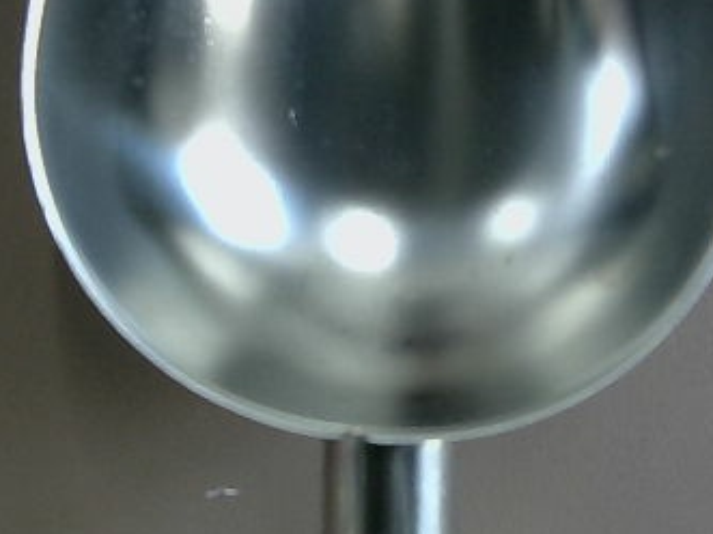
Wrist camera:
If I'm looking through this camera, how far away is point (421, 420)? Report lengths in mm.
~136 mm
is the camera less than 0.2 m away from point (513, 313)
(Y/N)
Y
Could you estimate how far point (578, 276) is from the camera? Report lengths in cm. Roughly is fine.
~14 cm
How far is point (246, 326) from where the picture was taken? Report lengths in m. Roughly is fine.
~0.14 m
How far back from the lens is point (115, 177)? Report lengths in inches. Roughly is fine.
~5 in
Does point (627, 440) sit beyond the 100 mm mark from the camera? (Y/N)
Y
